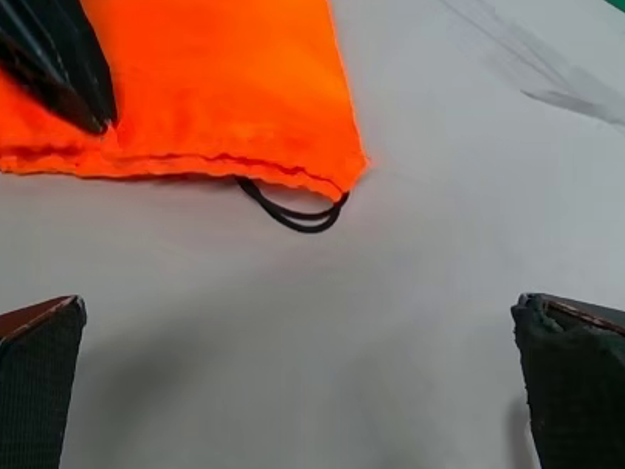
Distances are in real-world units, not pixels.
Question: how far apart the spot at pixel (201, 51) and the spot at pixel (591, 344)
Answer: Best guess: 18.2 cm.

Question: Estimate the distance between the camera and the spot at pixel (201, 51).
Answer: It's about 22.4 cm away.

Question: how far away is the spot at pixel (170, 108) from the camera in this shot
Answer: It's 20.2 cm away.

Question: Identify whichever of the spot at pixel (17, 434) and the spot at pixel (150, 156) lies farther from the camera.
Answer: The spot at pixel (150, 156) is the more distant one.

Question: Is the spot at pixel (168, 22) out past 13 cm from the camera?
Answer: yes

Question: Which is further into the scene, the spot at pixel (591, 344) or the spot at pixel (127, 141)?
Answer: My answer is the spot at pixel (127, 141).

